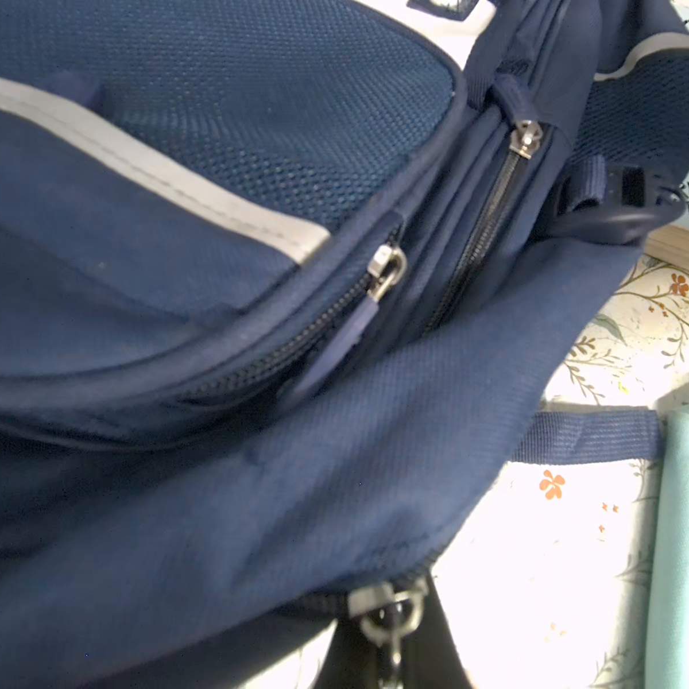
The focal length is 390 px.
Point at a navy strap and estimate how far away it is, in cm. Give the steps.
Pixel: (615, 434)
Edge pixels: (584, 413), (587, 462)
Apparent size = sqrt((587 - 584)^2 + (462 - 413)^2) = 49 px
True size ≈ 2.3 cm
Depth = focal length * true size / apparent size = 390 * 2.3 / 49 = 18.3 cm
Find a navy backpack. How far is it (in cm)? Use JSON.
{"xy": [236, 250], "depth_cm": 7.7}
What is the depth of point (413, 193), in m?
0.100
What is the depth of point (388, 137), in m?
0.098
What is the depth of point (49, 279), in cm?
7.4
